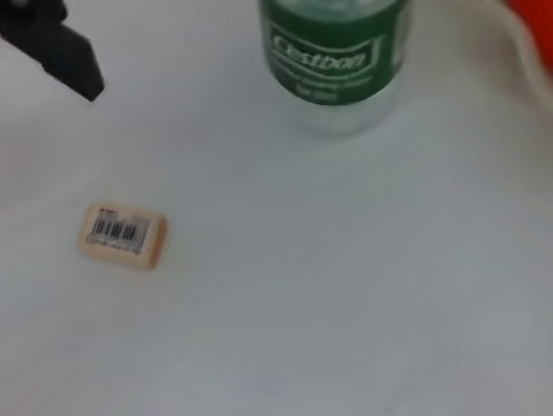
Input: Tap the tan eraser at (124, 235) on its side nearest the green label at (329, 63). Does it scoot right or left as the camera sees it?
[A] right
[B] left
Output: B
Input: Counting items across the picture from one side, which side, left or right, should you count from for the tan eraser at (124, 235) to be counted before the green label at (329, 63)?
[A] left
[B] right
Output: A
